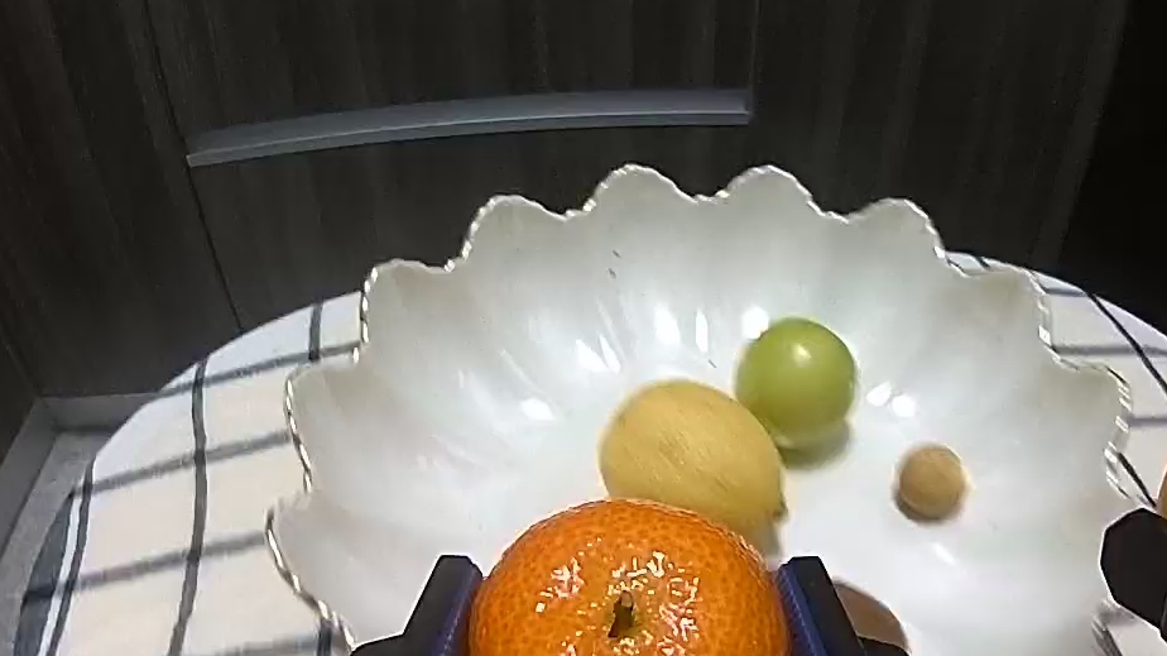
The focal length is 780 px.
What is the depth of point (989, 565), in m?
0.254
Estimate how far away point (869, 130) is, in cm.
77.1
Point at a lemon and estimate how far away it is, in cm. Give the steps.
Pixel: (682, 445)
Endpoints: (608, 425), (781, 477)
Size in pixels = √((781 − 608)² + (477 − 425)²) = 181 px
Real size ≈ 5.9 cm
Distance from the camera = focal length × real size ÷ size in pixels = 780 × 5.9 ÷ 181 = 25.4 cm
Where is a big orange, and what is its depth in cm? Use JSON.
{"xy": [625, 633], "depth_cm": 9.3}
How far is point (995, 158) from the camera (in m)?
0.798
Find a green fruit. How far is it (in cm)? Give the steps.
Pixel: (795, 377)
Endpoints: (759, 334), (839, 426)
Size in pixels = √((839 − 759)² + (426 − 334)²) = 122 px
Real size ≈ 4.6 cm
Distance from the camera = focal length × real size ÷ size in pixels = 780 × 4.6 ÷ 122 = 29.4 cm
